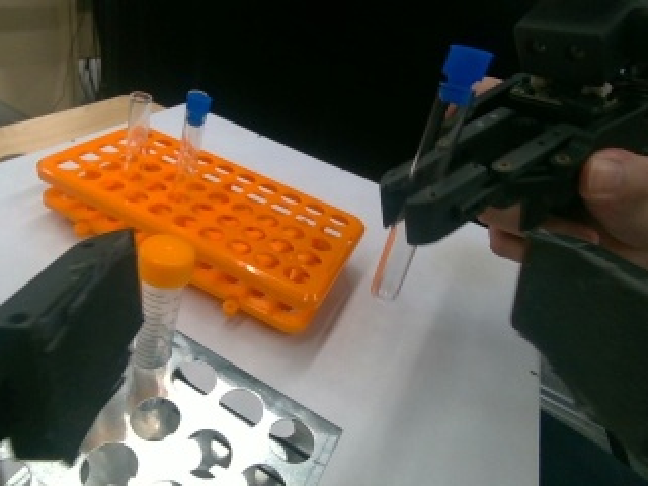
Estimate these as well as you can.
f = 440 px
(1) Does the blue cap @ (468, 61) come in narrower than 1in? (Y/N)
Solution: Y
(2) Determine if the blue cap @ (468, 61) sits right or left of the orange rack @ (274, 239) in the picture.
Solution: right
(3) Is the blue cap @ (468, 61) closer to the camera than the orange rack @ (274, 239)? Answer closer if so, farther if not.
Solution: closer
